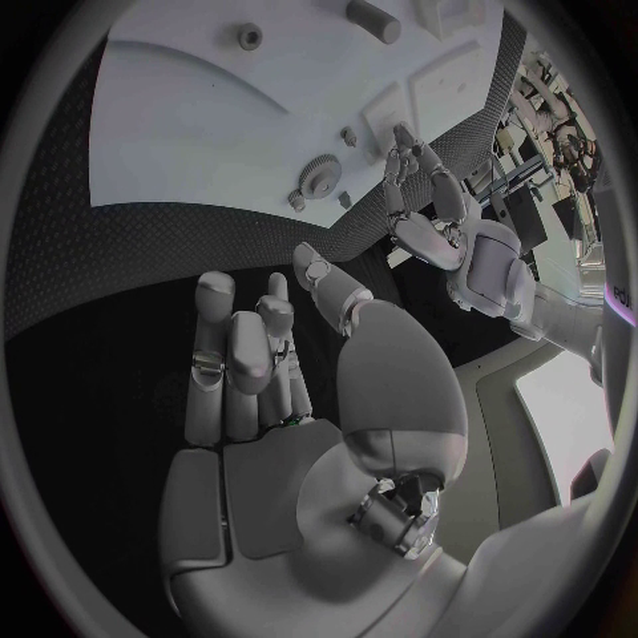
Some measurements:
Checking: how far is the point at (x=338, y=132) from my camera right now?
~0.157 meters
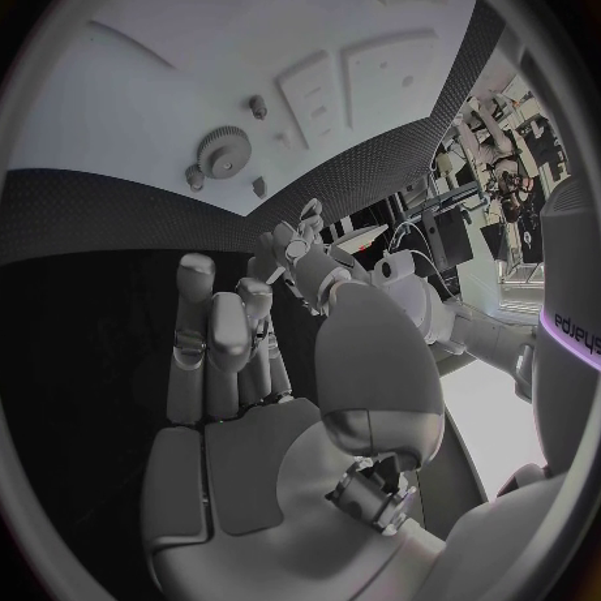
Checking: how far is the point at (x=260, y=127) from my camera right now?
~0.152 meters
